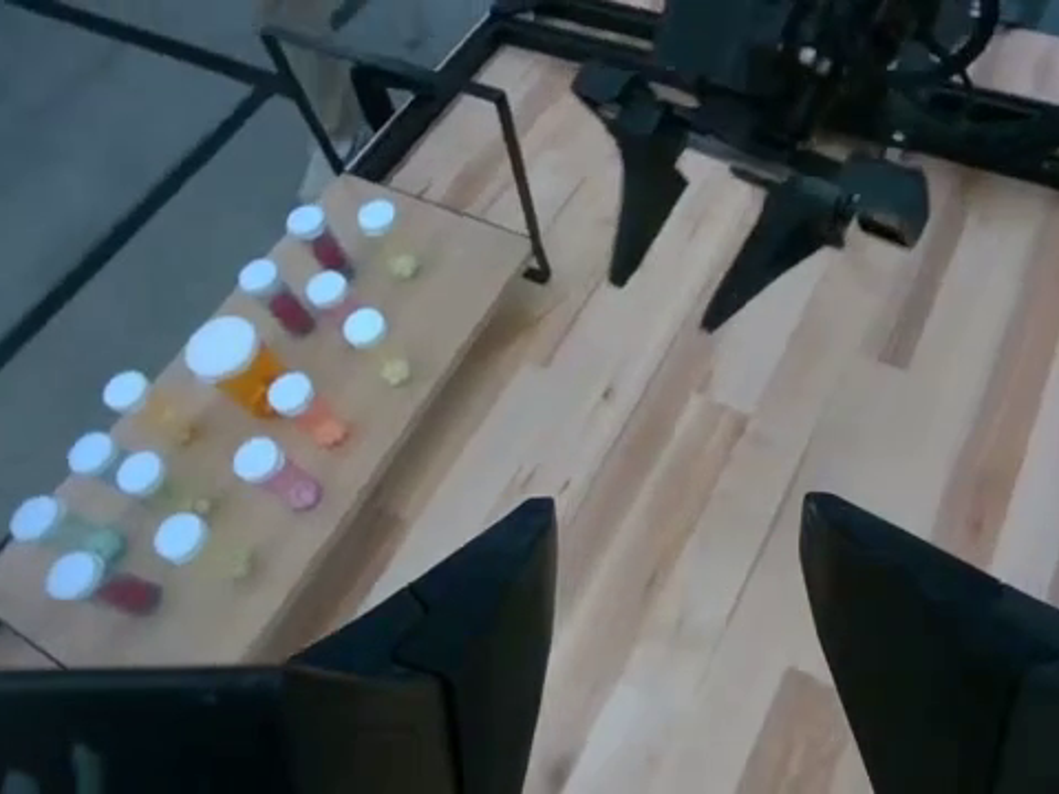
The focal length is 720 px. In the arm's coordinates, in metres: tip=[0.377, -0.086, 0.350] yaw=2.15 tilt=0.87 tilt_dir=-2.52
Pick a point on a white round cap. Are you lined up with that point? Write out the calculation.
White round cap: pixel (78, 572)
Where the gripper would land if lowered straight down: (666, 740)
Error right in the picture ~ -0.320 m
Error up in the picture ~ 0.078 m
Picture right, in the arm's axes = (cos(yaw), sin(yaw)) = (cos(2.15), sin(2.15)) = (-0.547, 0.837)
Picture up, in the arm's axes = (-sin(yaw), cos(yaw)) = (-0.837, -0.547)
Move = error right * picture right + error up * picture up = -0.320 * (-0.547, 0.837) + 0.078 * (-0.837, -0.547) = (0.110, -0.311) m
New position = tip + move = (0.377, -0.086) + (0.110, -0.311) = (0.487, -0.397) m
Length of the move = sqrt(0.110**2 + (-0.311)**2) = 0.330 m
Lined up (within 0.02 m)? 0.330 >= 0.02, so no
